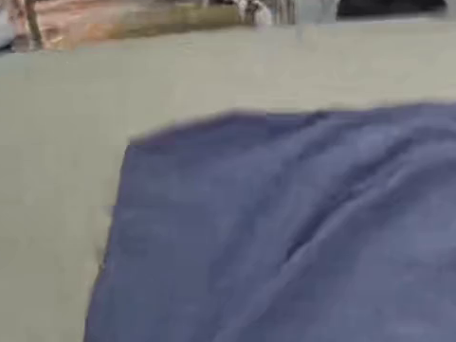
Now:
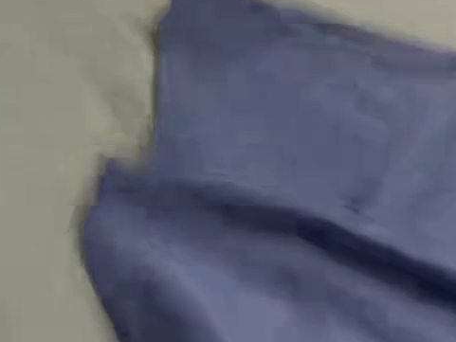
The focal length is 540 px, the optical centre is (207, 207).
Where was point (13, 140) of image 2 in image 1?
out of view
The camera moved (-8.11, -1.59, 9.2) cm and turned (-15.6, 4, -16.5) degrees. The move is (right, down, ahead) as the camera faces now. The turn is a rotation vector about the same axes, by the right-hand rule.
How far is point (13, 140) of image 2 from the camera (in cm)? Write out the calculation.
In image 1: out of view, so can't triangulate
Depth by eye ≈ 23.3 cm
